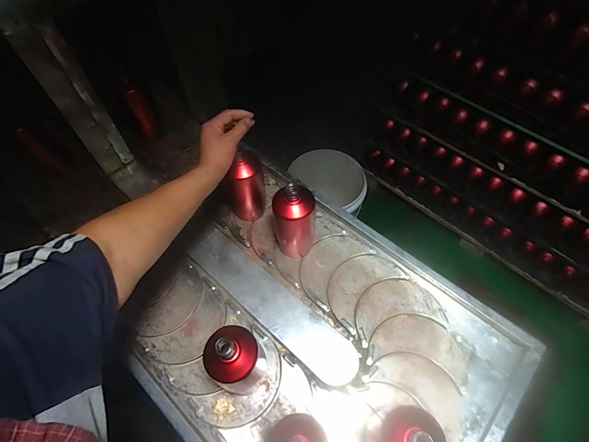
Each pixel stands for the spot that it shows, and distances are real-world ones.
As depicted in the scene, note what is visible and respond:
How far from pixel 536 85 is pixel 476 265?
30.42 inches

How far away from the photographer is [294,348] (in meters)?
0.634

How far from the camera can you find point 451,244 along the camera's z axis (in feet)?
4.859

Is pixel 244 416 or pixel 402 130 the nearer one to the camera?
pixel 244 416

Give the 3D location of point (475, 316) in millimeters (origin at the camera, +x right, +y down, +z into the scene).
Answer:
(362, 191, 668)

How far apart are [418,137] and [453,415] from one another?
40.10 inches

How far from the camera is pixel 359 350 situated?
636 millimetres

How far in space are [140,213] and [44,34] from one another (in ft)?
1.573

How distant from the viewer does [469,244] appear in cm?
143.6

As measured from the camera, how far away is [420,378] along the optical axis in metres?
0.607

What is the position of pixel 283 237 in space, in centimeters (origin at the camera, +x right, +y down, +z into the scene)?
(-2.3, 3.5, 72.1)

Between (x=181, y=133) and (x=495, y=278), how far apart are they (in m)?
1.364

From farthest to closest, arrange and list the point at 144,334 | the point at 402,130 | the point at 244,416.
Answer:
1. the point at 402,130
2. the point at 144,334
3. the point at 244,416

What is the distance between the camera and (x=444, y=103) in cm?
117.0

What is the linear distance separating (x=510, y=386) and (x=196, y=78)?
1234 millimetres

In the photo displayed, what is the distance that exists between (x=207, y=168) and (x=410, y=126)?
1.024 metres

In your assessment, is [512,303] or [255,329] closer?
[255,329]

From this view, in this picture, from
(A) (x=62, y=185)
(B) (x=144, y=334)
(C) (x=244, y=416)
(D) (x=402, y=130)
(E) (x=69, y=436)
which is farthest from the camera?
(D) (x=402, y=130)

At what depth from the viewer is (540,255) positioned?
4.077ft

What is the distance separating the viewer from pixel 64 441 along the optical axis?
0.210 meters

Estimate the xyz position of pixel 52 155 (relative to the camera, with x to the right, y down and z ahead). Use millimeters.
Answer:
(-552, -150, 765)

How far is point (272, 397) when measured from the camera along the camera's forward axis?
0.599 m

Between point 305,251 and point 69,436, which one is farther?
point 305,251
